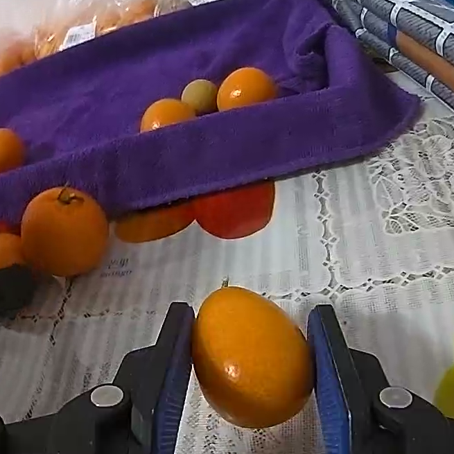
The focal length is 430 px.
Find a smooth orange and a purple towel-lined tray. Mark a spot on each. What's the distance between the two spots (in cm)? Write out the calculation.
Smooth orange: at (252, 360), depth ≈ 9.9 cm
Purple towel-lined tray: at (75, 106), depth ≈ 32.7 cm
Gap in the image plane ≈ 19.0 cm
Depth gap = 32.7 - 9.9 = 22.8 cm
Straight-line distance = sqrt(gap in the image plane^2 + depth gap^2) = sqrt(19.0^2 + 22.8^2) = 29.7 cm
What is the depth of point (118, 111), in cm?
29.7
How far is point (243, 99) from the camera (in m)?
0.216
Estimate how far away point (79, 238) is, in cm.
17.6
